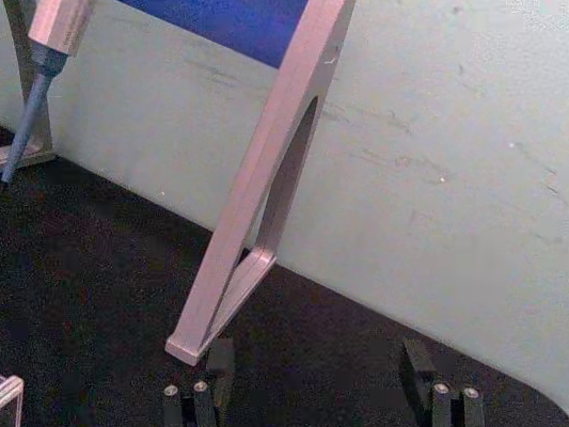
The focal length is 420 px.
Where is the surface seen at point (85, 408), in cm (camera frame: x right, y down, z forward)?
(-11.9, 11.7, 25.2)

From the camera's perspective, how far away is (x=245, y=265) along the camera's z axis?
402mm

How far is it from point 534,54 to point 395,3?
4.67 inches

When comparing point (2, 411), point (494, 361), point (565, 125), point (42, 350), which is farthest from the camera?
point (494, 361)

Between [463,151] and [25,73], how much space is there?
42.2 centimetres

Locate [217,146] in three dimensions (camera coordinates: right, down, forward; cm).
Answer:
(-7.0, -6.9, 44.0)

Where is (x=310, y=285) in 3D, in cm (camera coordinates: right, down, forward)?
(2.7, 7.5, 43.8)

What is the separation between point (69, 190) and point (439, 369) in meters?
0.410

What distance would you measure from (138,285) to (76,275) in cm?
4.8

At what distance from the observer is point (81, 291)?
32.7 centimetres

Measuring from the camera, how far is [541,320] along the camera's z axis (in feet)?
1.292

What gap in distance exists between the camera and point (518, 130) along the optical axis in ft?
1.144

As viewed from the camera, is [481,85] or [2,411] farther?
[481,85]

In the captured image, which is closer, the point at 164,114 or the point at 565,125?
the point at 565,125

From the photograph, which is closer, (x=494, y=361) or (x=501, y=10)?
(x=501, y=10)

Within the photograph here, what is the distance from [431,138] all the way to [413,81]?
0.052m

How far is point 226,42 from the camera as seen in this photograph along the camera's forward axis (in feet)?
0.890

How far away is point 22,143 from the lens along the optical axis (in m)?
0.294

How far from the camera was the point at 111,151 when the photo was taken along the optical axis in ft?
1.576

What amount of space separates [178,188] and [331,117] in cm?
19.0

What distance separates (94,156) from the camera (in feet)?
1.603

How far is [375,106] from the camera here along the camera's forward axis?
14.83 inches

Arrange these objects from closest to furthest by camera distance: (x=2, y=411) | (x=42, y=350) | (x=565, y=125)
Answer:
(x=2, y=411)
(x=42, y=350)
(x=565, y=125)
